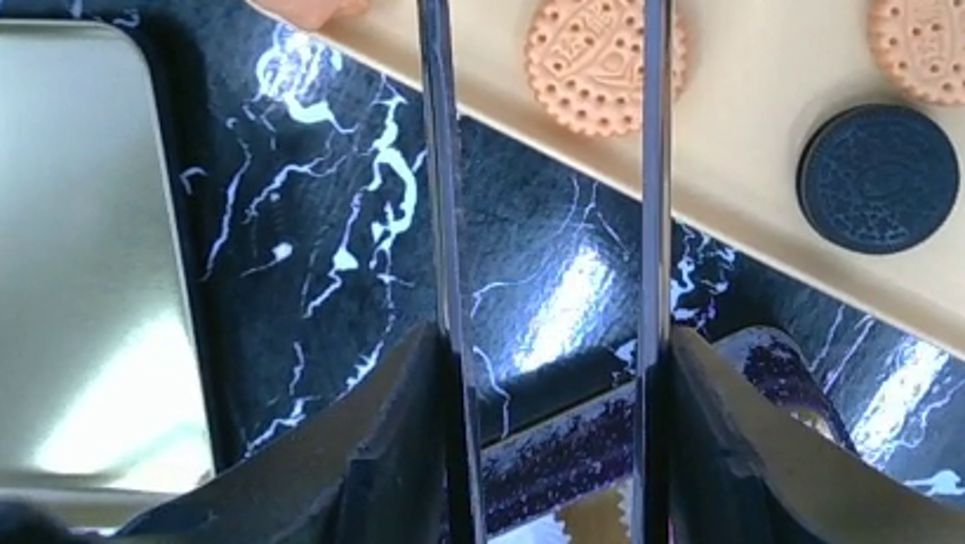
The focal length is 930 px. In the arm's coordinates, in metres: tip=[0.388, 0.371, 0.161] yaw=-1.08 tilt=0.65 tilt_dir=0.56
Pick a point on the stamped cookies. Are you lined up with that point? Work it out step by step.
Stamped cookies: pixel (606, 52)
Spot straight below the gripper: (586, 183)
Gap right in the picture ≈ 0.006 m
Gap up in the picture ≈ 0.041 m
Picture right, in the arm's axes = (cos(yaw), sin(yaw)) = (cos(-1.08), sin(-1.08)) = (0.471, -0.882)
Picture up, in the arm's axes = (-sin(yaw), cos(yaw)) = (0.882, 0.471)
Move = gap right × picture right + gap up × picture up = 0.006 × (0.471, -0.882) + 0.041 × (0.882, 0.471) = (0.039, 0.014) m
Target = tip + move = (0.388, 0.371) + (0.039, 0.014) = (0.427, 0.385) m
Distance to move = √(0.039² + 0.014²) = 0.041 m
Lined up (within 0.02 m)? 0.041 ≥ 0.02, so no
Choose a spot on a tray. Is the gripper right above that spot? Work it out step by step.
Tray: pixel (792, 5)
Spot straight below the gripper: (586, 183)
Gap right in the picture ≈ 0.061 m
Gap up in the picture ≈ 0.055 m
Picture right, in the arm's axes = (cos(yaw), sin(yaw)) = (cos(-1.08), sin(-1.08)) = (0.471, -0.882)
Picture up, in the arm's axes = (-sin(yaw), cos(yaw)) = (0.882, 0.471)
Move = gap right × picture right + gap up × picture up = 0.061 × (0.471, -0.882) + 0.055 × (0.882, 0.471) = (0.077, -0.028) m
Target = tip + move = (0.388, 0.371) + (0.077, -0.028) = (0.465, 0.343) m
Distance to move = √(0.077² + (-0.028)²) = 0.082 m
Lined up (within 0.02 m)? 0.082 ≥ 0.02, so no
